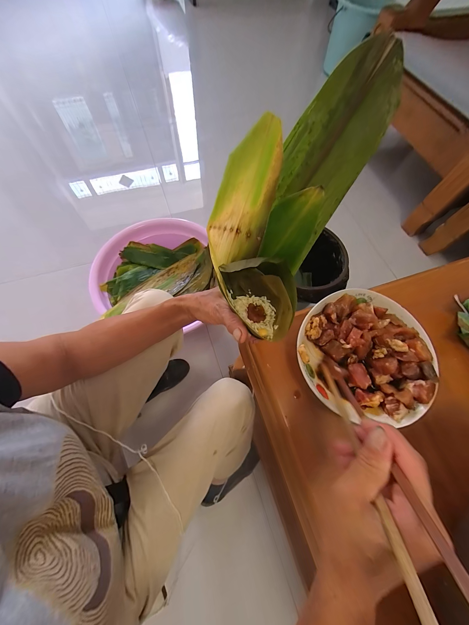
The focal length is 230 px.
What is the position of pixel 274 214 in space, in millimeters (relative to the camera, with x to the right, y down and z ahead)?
(35, -87, 202)

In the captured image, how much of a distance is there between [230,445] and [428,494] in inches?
10.63

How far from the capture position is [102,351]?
11.77 inches

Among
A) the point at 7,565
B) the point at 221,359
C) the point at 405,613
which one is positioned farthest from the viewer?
the point at 221,359

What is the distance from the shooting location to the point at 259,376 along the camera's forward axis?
32.6 cm

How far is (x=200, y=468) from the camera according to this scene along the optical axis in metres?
0.336

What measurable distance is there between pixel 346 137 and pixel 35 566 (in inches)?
16.91

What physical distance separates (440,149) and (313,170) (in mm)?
990

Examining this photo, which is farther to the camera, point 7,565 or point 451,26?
point 451,26

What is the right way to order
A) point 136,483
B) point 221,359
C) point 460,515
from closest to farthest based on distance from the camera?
point 460,515, point 136,483, point 221,359

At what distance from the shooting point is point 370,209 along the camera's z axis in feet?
3.716

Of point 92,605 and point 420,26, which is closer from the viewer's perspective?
point 92,605

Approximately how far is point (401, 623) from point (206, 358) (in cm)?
69.0

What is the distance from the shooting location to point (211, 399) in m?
0.381

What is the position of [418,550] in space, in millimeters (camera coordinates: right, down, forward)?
(110, 142, 136)

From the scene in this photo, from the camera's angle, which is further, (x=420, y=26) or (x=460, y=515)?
(x=420, y=26)

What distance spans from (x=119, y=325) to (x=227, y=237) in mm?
190

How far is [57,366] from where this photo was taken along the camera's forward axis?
0.917 ft

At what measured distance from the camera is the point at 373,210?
1.135m

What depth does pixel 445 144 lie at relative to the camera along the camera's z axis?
2.558ft

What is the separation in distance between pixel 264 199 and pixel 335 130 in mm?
73

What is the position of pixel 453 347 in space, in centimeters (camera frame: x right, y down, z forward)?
(33.2, 5.3, 34.6)

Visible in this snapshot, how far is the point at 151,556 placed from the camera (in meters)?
0.303
